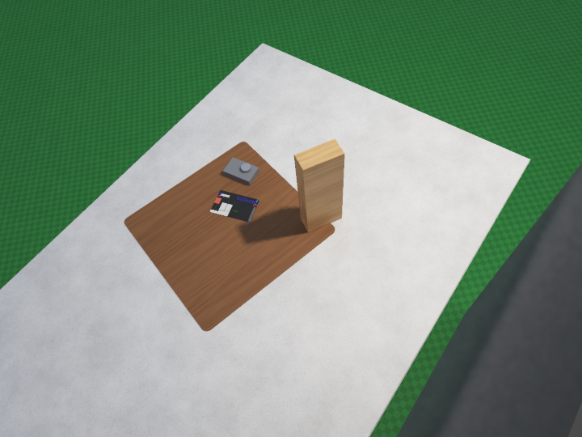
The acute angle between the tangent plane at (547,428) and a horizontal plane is 90 deg.
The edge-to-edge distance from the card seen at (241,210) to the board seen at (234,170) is 0.03 metres.
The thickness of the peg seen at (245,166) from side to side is 0.02 metres.
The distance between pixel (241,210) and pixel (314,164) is 0.25 metres.
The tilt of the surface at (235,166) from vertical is 90 deg.
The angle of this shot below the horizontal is 59 deg.
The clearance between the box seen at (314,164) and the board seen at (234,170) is 0.13 metres.
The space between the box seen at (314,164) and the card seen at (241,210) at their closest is 0.09 metres.
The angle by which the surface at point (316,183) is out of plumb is 0 deg.
